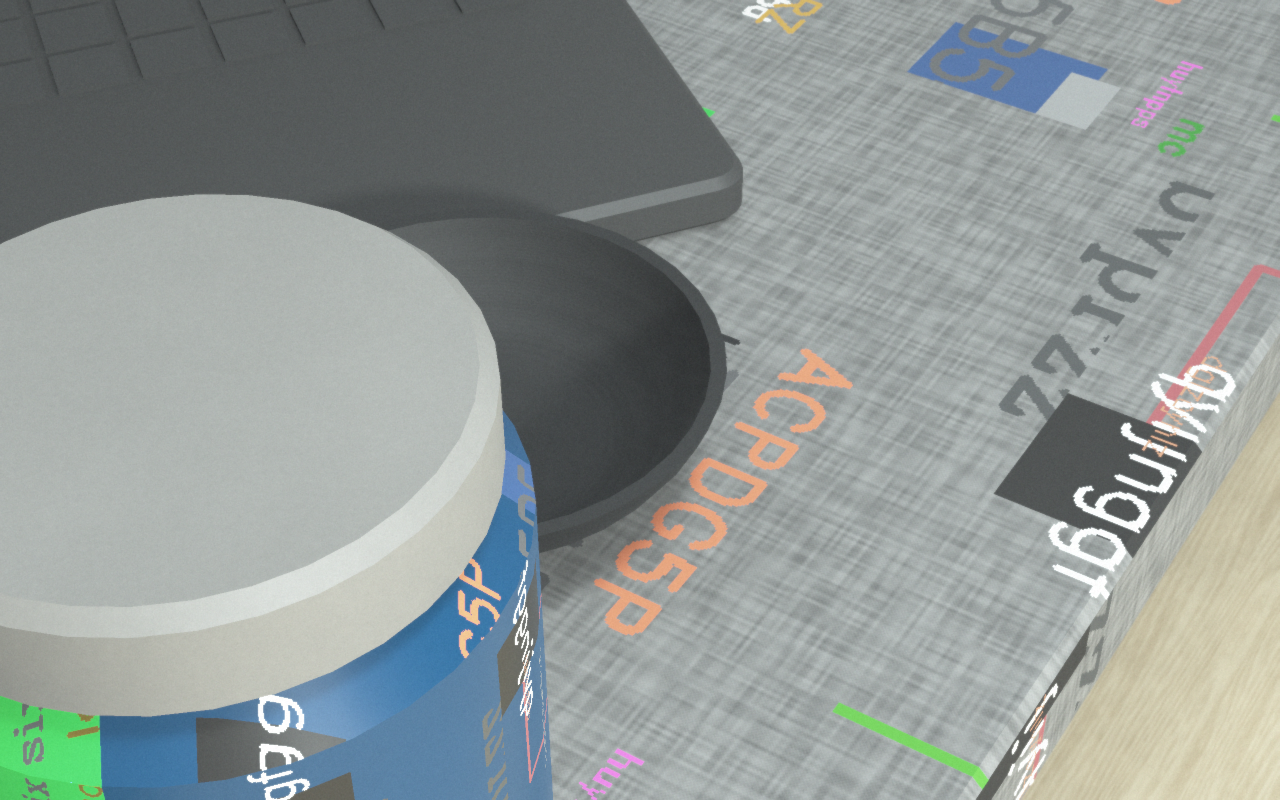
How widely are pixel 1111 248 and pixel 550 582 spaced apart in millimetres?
152

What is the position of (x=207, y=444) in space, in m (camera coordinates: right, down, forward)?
(-0.043, 0.004, 0.217)

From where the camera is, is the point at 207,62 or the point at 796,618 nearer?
the point at 796,618

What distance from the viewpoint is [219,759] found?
21.1cm

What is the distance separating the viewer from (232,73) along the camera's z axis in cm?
50.1

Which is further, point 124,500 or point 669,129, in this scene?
point 669,129

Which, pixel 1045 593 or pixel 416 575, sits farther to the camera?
pixel 1045 593

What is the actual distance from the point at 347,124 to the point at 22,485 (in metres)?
0.281

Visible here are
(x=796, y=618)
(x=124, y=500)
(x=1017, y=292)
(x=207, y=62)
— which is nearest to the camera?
(x=124, y=500)

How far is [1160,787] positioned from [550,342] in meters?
0.782

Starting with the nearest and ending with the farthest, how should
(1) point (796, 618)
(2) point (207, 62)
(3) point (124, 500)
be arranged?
(3) point (124, 500)
(1) point (796, 618)
(2) point (207, 62)

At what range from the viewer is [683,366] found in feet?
1.367

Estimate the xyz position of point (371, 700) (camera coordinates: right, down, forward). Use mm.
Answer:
(-26, 30, 216)

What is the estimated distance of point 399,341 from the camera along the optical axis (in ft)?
0.751

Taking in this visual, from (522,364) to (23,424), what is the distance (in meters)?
0.219

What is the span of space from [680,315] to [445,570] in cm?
20.8

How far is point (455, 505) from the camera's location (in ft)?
0.706

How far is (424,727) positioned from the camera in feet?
0.728

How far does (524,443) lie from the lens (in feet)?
1.372

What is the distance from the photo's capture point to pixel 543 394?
1.406ft

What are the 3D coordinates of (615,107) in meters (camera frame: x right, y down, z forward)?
(-0.005, -0.065, 0.489)

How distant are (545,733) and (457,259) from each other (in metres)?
0.197

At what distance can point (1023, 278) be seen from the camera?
0.461 metres
